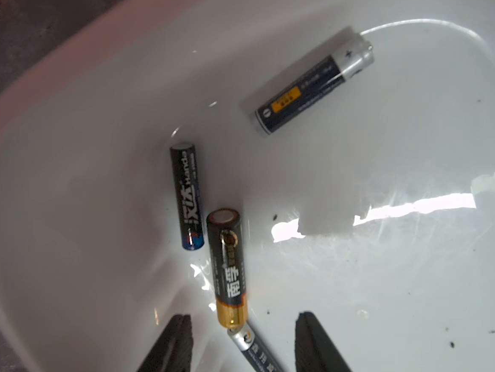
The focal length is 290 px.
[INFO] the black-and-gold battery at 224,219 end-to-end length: 5.2 cm.
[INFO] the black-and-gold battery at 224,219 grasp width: 1.3 cm.
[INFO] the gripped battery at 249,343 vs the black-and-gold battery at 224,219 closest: The black-and-gold battery.
